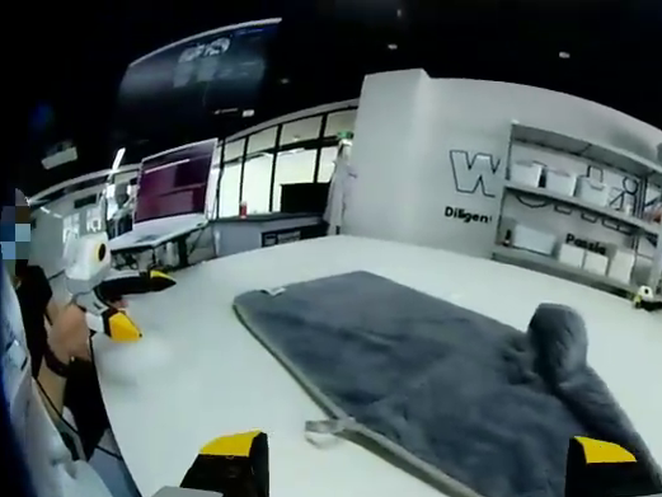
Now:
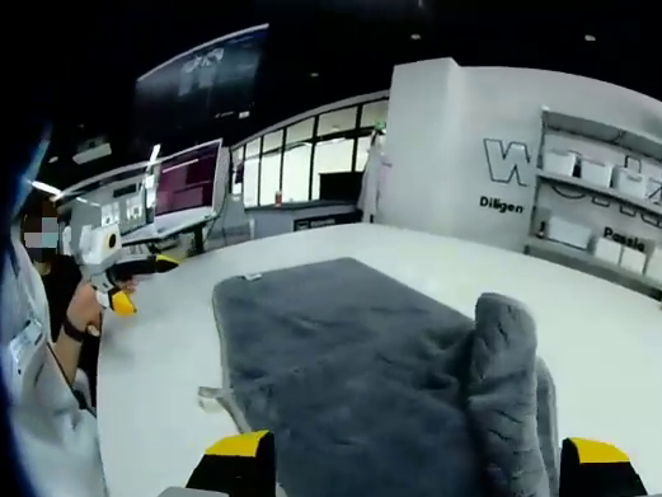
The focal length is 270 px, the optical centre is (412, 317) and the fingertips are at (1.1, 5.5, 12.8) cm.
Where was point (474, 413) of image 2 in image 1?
[567, 395]
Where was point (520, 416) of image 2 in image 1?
[604, 391]
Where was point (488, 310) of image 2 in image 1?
[552, 317]
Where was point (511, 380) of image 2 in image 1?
[580, 369]
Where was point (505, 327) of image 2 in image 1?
[570, 329]
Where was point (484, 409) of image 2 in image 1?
[573, 391]
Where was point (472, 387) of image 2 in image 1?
[558, 377]
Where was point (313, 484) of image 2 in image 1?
[496, 478]
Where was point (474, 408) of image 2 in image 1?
[565, 392]
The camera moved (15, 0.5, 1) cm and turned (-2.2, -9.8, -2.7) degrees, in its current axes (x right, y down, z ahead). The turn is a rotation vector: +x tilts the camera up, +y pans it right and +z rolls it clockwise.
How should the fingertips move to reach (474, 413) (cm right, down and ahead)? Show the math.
Match in image 1: (567, 395)
Lens distortion: too large to triangulate
Depth by eye ~ 20.8 cm
Right of the camera ~ 5.1 cm
Down from the camera ~ 7.9 cm
Offset = (right, down, depth) - fingertips = (5.1, 7.9, 20.8) - (1.1, 5.5, 12.8) = (4.0, 2.4, 8.0) cm
Would the fingertips close on that exact spot? no
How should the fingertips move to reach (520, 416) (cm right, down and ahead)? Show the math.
Match in image 1: (604, 391)
Lens distortion: too large to triangulate
Depth by eye ~ 18.2 cm
Right of the camera ~ 8.1 cm
Down from the camera ~ 7.5 cm
Offset = (right, down, depth) - fingertips = (8.1, 7.5, 18.2) - (1.1, 5.5, 12.8) = (7.0, 2.0, 5.4) cm
Would the fingertips close on that exact spot? no
